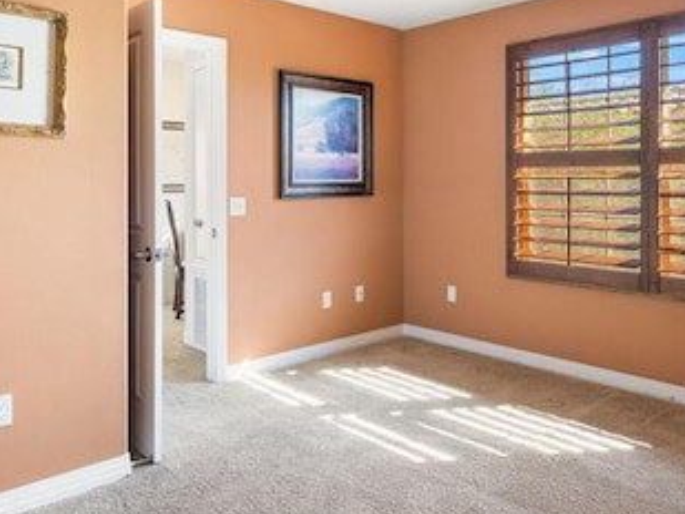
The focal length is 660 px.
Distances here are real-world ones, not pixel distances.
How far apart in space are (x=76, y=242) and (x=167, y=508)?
1109 millimetres

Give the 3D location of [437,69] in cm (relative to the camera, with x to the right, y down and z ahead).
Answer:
(73, -143, 491)

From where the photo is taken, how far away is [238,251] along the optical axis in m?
4.28

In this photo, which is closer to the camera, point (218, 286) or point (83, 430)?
point (83, 430)

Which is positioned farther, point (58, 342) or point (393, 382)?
point (393, 382)

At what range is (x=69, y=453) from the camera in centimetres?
278

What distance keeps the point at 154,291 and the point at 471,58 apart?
9.48 ft

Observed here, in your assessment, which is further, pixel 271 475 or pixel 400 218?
pixel 400 218

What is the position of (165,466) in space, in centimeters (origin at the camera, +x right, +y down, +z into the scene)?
(-79, 92, 304)

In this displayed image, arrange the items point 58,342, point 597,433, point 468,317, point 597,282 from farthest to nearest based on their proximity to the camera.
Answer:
point 468,317
point 597,282
point 597,433
point 58,342

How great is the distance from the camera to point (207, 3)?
155 inches

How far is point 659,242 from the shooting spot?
148 inches

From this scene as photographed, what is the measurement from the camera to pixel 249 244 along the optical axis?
4330 mm

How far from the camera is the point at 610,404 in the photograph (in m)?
3.80

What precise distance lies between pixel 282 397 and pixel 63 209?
180 centimetres

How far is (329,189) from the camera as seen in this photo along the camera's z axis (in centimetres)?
469

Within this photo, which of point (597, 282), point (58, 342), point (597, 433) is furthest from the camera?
point (597, 282)

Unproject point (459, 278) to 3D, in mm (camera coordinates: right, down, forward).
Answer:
(875, 142, 4930)

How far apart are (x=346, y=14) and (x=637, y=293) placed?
2.73 meters

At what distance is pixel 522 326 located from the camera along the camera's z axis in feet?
15.0

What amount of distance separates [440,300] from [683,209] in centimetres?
196

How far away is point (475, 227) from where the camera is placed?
4773mm

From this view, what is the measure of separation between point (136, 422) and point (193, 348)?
1.91 metres
